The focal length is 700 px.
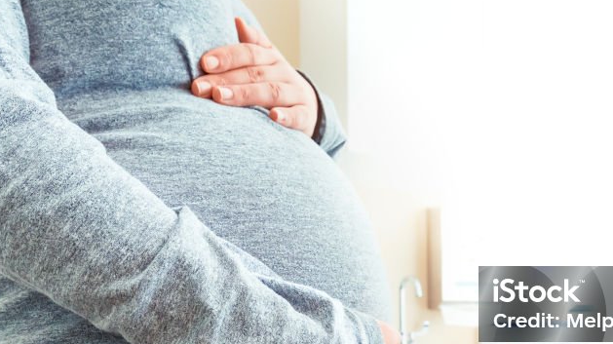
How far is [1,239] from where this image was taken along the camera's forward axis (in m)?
0.54

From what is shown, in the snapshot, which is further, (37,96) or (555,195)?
(555,195)

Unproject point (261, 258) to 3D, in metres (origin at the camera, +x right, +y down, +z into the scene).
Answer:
(-0.04, 0.08, 0.66)

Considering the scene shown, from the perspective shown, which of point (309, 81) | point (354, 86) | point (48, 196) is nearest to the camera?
point (48, 196)

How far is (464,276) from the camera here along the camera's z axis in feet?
6.15

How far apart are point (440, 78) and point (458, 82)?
0.06m

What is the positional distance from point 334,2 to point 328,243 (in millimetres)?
1204

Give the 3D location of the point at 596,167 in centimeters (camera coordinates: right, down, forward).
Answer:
(81, -2, 188)

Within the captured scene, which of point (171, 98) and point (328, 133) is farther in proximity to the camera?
point (328, 133)

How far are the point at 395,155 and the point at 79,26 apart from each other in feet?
4.09

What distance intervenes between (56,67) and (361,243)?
0.37 metres

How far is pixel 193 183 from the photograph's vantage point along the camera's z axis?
664 mm

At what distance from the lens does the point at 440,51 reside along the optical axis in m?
1.92

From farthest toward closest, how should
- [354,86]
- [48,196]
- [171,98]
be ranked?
1. [354,86]
2. [171,98]
3. [48,196]

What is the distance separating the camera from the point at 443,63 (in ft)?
6.33

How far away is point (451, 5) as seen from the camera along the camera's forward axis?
193 cm

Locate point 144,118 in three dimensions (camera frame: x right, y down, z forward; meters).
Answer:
(-0.16, -0.05, 0.72)

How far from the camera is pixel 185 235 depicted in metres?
0.55

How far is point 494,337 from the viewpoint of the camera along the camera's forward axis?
6.07 feet

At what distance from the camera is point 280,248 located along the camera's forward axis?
68cm

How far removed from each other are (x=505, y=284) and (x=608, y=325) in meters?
0.31

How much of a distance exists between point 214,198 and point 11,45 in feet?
0.75

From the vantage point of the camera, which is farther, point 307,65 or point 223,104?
point 307,65
